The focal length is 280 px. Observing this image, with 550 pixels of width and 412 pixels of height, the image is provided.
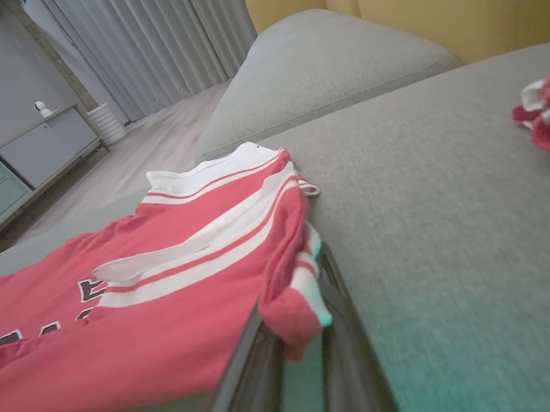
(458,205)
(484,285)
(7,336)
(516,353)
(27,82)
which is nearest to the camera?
(516,353)

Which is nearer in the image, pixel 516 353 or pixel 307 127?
pixel 516 353

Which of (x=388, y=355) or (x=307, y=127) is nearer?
(x=388, y=355)

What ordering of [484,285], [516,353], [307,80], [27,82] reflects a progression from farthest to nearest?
[27,82] → [307,80] → [484,285] → [516,353]

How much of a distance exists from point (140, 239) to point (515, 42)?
1.869ft

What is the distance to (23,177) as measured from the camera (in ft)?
6.624

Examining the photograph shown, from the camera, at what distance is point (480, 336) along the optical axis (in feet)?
0.334

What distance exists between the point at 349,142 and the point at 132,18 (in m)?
3.758

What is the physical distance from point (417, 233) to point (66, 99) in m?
3.655

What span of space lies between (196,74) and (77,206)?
7.146 feet

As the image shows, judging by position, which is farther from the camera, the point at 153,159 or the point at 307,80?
the point at 153,159

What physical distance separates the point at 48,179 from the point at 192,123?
43.40 inches

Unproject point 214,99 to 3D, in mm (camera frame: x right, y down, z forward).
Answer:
(-559, -991, 2797)

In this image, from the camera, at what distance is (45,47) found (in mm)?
2702

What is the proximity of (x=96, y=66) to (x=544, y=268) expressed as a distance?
4.236 m

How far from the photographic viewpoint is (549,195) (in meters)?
0.134

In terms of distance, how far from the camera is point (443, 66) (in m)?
0.474

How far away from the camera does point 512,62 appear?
283 mm

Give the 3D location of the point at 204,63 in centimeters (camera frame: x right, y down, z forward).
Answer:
(-77.2, -158.0, 334.9)

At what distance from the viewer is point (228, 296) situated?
0.132 metres

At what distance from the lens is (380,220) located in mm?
168

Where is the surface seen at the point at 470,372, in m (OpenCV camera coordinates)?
(0.074, 0.063, 0.095)

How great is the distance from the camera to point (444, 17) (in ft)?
1.725
